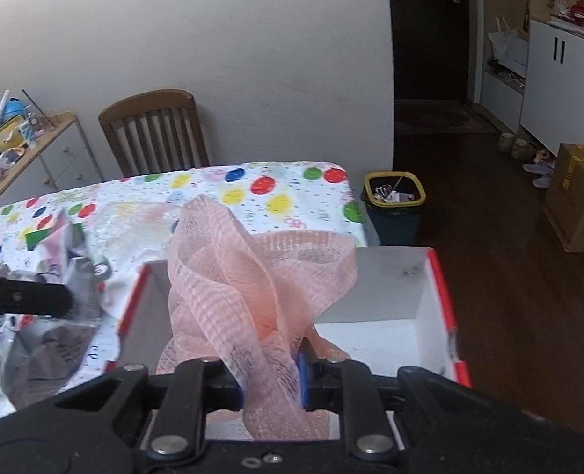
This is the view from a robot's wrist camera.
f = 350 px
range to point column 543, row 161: 1.772m
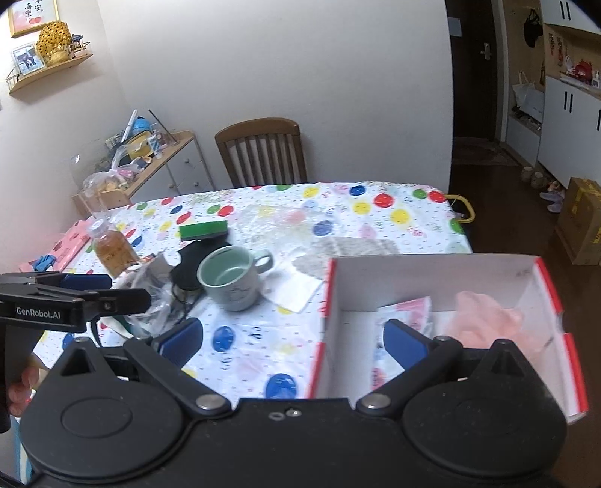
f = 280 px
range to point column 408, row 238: 0.469m
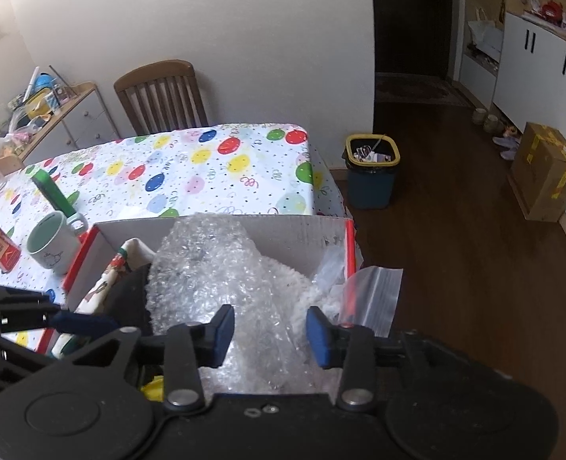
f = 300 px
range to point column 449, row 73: 2.193m
